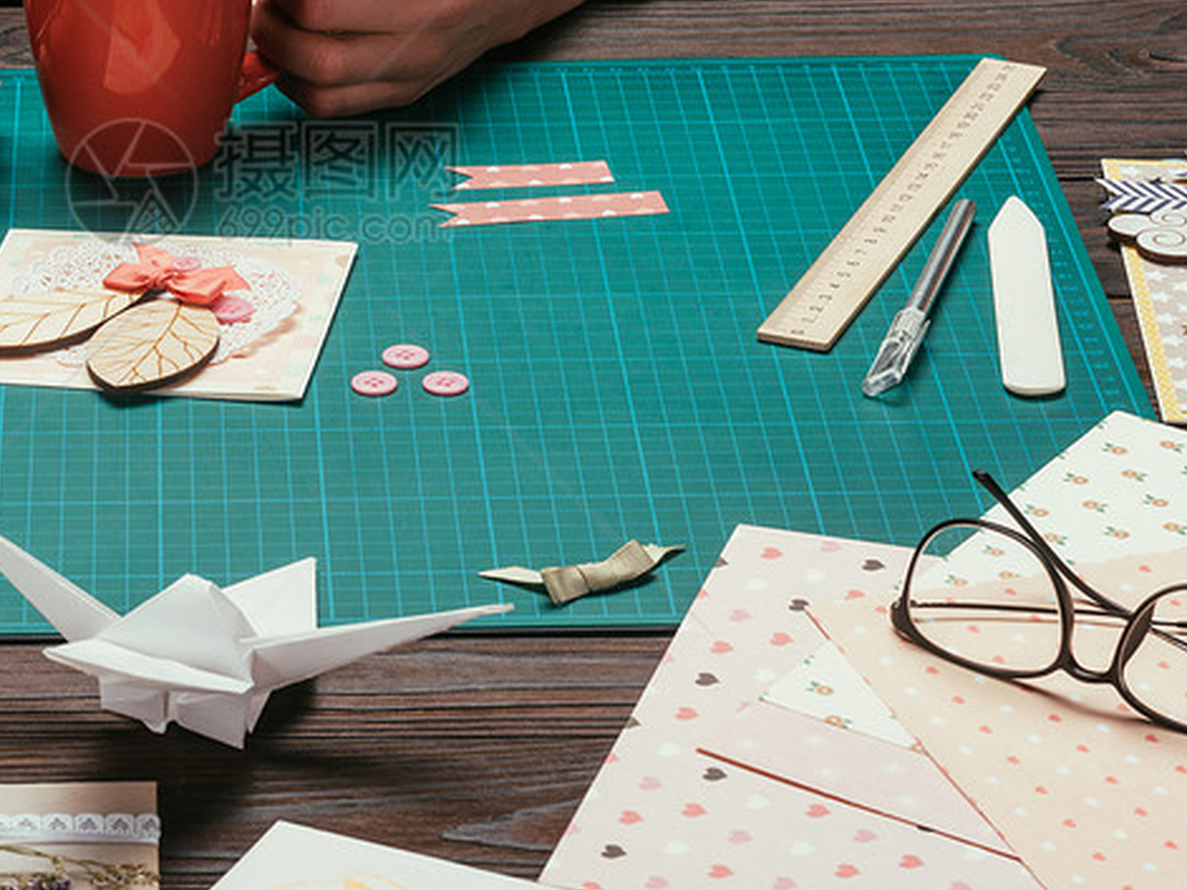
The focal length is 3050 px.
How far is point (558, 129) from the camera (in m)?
1.156
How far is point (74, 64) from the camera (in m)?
1.100
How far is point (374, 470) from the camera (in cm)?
94.0
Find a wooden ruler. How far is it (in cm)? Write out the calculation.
Position in the image: (900, 208)
Edge pixels: (785, 346), (1021, 64)
Apparent size = √((1021 - 785)² + (346 - 64)²) = 368 px
True size ≈ 13.1 cm
Distance = focal length · true size / apparent size = 3050 · 13.1 / 368 = 108.6 cm
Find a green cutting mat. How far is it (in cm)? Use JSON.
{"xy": [192, 482], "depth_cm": 93.4}
